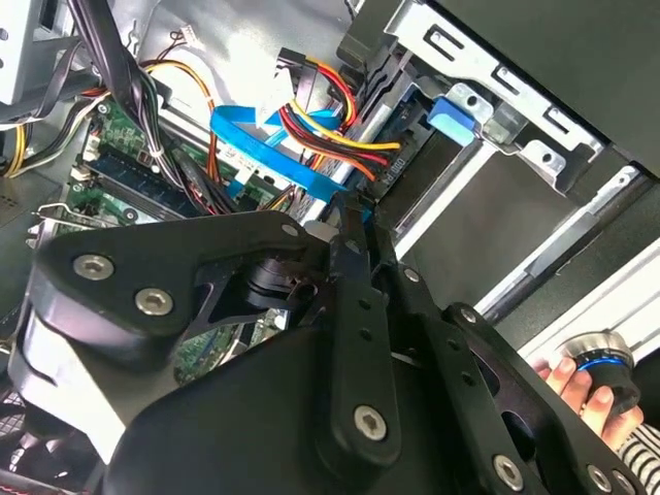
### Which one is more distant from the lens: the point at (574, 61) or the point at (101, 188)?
The point at (101, 188).

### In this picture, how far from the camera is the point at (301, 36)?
0.273 metres.

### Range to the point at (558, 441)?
0.085 metres.

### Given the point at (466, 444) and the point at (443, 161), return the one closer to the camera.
The point at (466, 444).

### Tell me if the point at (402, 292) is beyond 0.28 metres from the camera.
No.

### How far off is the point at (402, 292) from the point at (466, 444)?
0.052 metres.

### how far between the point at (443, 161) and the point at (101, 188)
0.268 metres.

